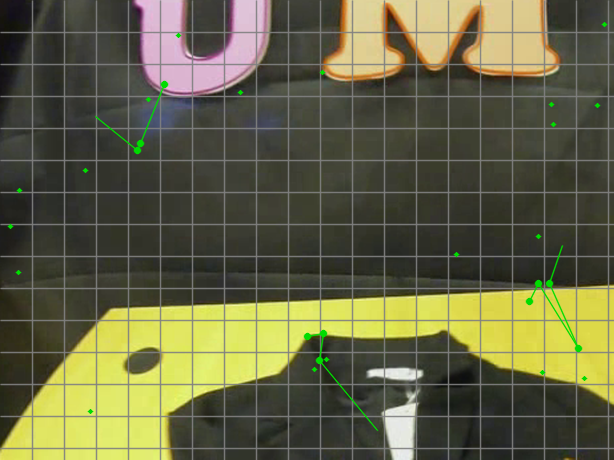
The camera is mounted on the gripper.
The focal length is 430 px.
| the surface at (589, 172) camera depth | 523 millimetres |
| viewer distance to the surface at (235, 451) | 307 millimetres |
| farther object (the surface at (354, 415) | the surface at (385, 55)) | the surface at (385, 55) |
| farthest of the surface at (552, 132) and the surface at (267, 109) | the surface at (267, 109) |
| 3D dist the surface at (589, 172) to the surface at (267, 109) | 507 millimetres |
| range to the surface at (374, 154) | 622 millimetres |
